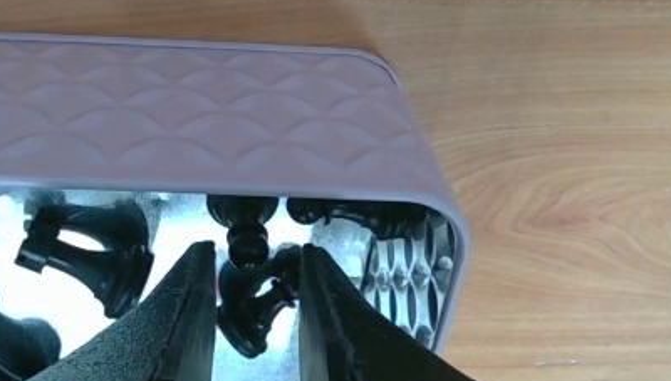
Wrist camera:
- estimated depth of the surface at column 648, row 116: 0.174 meters
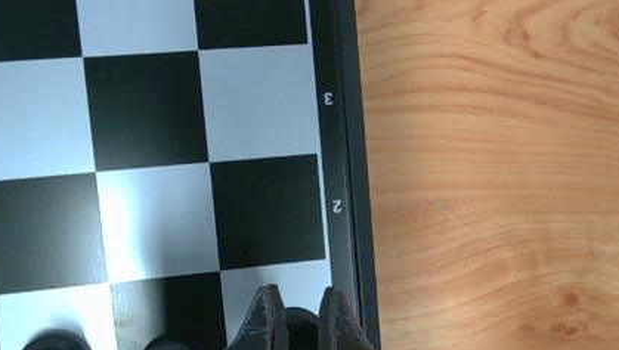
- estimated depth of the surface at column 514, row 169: 0.218 meters
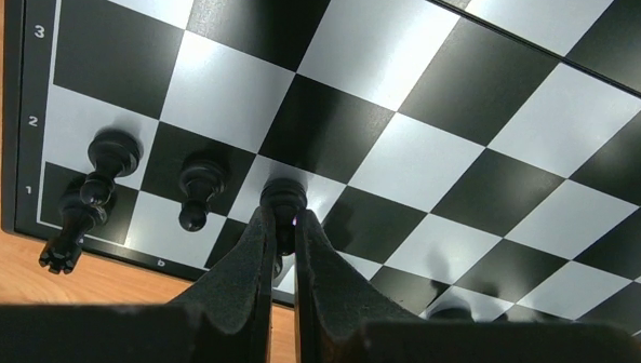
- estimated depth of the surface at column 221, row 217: 0.166 meters
